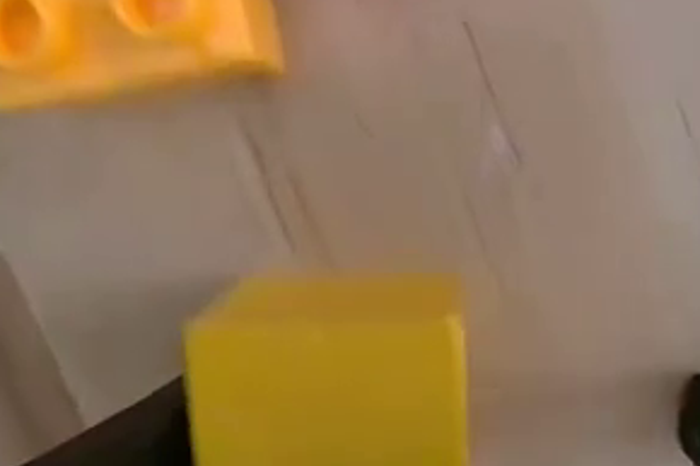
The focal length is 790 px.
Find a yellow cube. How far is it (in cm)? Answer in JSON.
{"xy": [322, 351], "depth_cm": 8.1}
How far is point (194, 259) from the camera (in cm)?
11.1
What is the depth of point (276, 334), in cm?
8.1
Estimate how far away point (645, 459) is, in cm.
11.1
